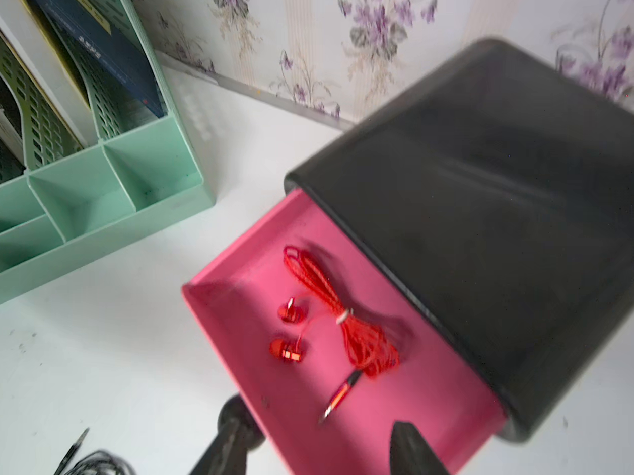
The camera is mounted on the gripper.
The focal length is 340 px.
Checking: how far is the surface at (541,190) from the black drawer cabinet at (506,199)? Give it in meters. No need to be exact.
Close to 0.02 m.

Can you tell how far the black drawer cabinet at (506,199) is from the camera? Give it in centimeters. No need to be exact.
I'd estimate 19 cm.

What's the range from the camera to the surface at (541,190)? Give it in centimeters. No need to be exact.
Maybe 19 cm.

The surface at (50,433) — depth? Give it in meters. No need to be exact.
Roughly 0.32 m from the viewpoint.

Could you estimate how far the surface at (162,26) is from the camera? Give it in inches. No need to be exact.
The depth is 22 in.

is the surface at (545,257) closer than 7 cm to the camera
no

